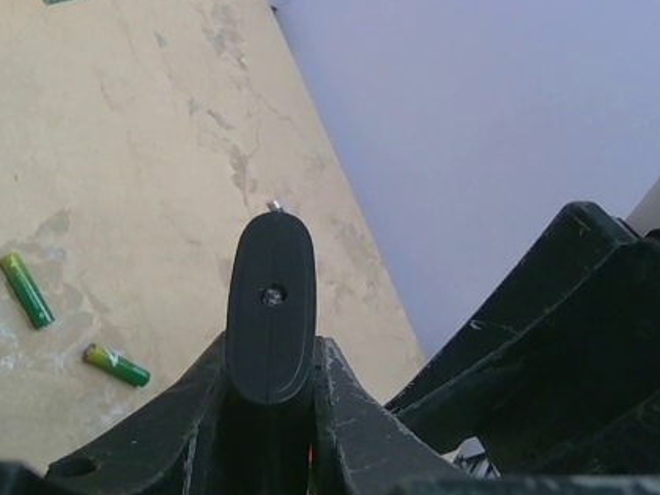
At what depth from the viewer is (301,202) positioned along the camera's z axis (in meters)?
0.702

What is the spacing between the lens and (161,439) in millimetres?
83

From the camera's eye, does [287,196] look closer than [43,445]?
No

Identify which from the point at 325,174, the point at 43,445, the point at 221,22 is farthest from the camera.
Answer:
the point at 325,174

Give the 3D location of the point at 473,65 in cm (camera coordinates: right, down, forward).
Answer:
(19.5, -24.8, 84.0)

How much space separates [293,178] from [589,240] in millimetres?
550

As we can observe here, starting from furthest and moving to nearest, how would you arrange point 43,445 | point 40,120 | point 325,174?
point 325,174
point 40,120
point 43,445

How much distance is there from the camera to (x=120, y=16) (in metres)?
0.535

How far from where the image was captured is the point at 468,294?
0.843 meters

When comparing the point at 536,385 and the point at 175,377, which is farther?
the point at 175,377

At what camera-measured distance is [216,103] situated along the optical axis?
2.047 ft

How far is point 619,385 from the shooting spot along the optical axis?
0.176 m

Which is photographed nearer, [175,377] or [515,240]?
[175,377]

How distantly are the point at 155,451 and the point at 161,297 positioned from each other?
1.183 feet

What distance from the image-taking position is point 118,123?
0.468 metres

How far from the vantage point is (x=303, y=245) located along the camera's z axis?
0.353ft

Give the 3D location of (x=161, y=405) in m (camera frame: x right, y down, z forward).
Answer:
(-0.027, 0.025, 0.096)

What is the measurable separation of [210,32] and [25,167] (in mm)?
373

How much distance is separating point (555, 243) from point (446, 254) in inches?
26.67

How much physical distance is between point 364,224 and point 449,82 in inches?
9.00

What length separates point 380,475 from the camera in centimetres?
7.1

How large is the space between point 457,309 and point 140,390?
0.557m

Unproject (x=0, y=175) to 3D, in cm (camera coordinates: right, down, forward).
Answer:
(-19.2, -4.2, 34.9)
